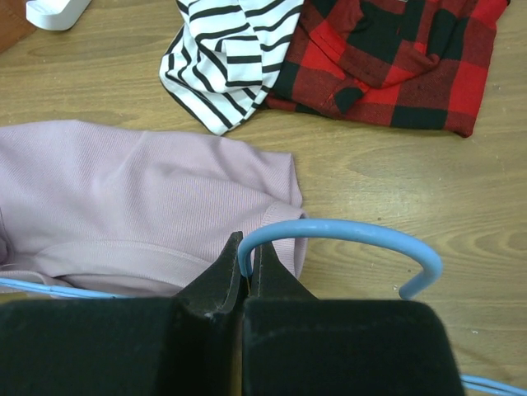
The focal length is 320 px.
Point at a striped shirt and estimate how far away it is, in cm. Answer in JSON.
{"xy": [222, 62], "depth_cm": 26.3}
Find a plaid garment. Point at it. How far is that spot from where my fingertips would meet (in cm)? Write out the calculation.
Where the fingertips would meet: at (252, 242), depth ≈ 14.9 cm
Plaid garment: at (399, 63), depth ≈ 25.2 cm
Forward = object depth - fingertip depth = 25.2 - 14.9 = 10.3 cm
Right of the fingertips ≈ 11.1 cm
Down from the fingertips ≈ -12.6 cm
Total distance = √(forward² + right² + down²) = √(10.3² + 11.1² + (-12.6)²) = 19.7 cm
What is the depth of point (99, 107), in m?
0.318
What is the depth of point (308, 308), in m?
0.033
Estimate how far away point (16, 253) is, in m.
0.265
